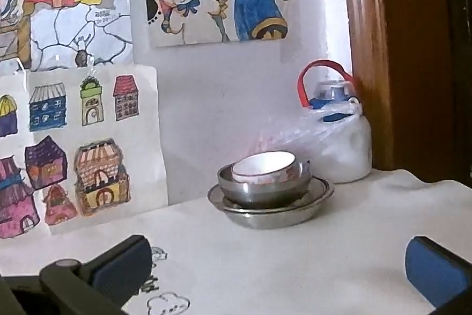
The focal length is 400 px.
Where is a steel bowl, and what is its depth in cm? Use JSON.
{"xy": [272, 195], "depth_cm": 49.0}
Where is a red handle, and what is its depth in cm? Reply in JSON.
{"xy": [323, 61], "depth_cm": 65.8}
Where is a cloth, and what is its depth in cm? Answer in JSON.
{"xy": [320, 282], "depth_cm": 36.0}
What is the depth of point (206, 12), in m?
0.595
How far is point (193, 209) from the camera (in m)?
0.576
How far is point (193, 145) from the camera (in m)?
0.614
